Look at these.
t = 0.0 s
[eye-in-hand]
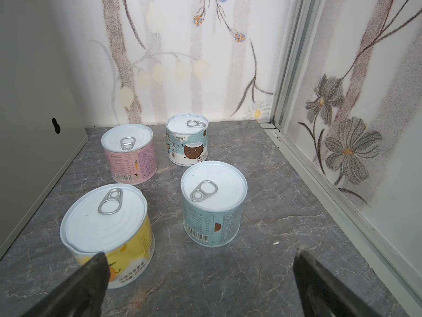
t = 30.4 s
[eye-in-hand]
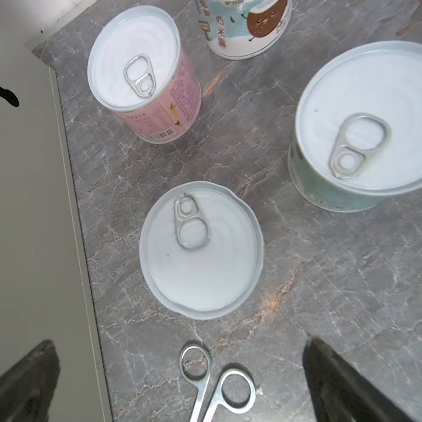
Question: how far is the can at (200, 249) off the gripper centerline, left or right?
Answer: 1.3cm right

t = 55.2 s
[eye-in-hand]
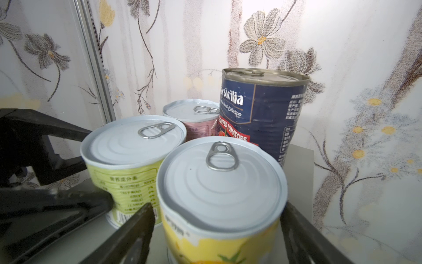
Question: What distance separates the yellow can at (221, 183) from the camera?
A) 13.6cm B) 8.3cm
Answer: B

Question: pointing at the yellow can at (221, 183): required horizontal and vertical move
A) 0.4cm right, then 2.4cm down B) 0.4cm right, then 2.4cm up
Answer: B

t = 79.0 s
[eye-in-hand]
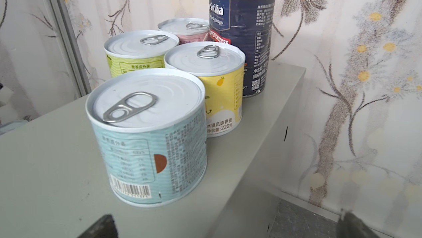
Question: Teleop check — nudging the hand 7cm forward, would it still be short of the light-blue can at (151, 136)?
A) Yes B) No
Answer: B

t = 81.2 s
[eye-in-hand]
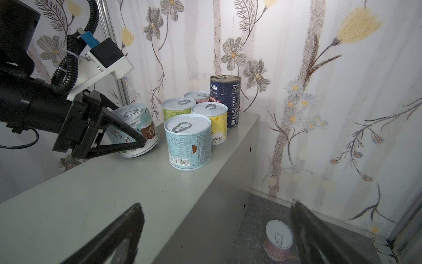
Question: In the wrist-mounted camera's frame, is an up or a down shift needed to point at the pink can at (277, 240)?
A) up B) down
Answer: B

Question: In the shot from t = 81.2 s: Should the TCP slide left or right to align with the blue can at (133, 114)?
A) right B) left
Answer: B

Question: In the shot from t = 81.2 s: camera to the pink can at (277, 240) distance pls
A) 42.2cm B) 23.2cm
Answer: A

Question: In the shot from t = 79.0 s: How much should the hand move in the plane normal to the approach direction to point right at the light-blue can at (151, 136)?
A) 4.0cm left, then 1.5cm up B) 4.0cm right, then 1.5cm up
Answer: A

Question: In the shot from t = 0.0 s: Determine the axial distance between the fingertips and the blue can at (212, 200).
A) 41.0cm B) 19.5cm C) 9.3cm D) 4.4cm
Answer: C

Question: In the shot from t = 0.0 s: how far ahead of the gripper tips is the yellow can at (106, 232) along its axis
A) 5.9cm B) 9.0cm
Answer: A

